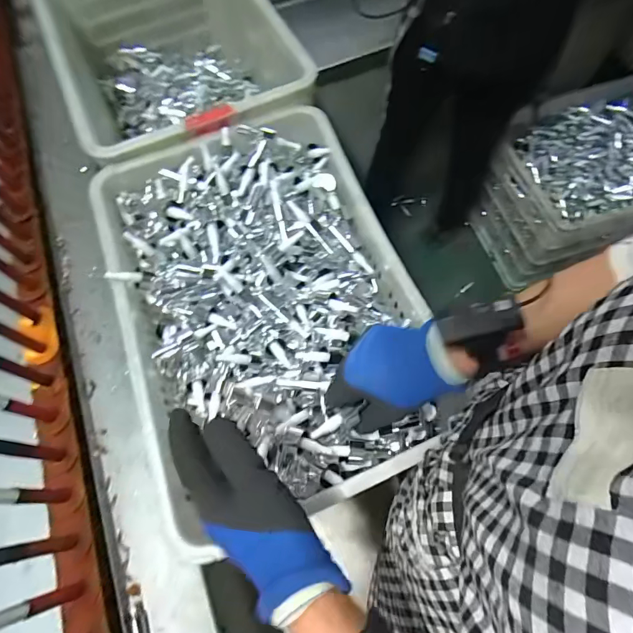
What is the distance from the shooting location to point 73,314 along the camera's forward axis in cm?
62.5

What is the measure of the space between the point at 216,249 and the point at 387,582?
47.0 cm

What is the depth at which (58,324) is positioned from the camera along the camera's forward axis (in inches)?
24.28

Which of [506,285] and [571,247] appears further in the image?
[506,285]

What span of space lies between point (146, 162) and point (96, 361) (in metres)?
0.300

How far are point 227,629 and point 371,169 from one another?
4.494ft

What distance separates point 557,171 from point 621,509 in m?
1.481

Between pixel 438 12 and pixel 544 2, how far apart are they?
27.6 centimetres

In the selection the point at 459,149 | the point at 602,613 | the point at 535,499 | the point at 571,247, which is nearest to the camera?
the point at 602,613

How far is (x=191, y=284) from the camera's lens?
0.545 meters

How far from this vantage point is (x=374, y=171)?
58.60 inches

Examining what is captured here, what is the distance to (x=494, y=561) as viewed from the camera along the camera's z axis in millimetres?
200

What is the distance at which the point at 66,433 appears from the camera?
21.07 inches

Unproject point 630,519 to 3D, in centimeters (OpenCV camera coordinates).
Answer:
(11.5, 7.5, 15.2)

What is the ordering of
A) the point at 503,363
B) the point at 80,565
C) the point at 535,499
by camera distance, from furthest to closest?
1. the point at 80,565
2. the point at 503,363
3. the point at 535,499

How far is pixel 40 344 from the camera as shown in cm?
57.0

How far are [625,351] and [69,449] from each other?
1.932 ft

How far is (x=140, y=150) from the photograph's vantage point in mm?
595

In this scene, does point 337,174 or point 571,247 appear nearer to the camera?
point 337,174

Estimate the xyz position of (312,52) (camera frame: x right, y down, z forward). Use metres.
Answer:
(-0.014, -0.922, 1.445)

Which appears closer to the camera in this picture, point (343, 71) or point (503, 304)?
point (503, 304)

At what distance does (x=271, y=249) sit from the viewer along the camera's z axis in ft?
1.767

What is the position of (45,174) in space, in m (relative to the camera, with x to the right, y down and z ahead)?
(-0.500, -0.261, 0.763)
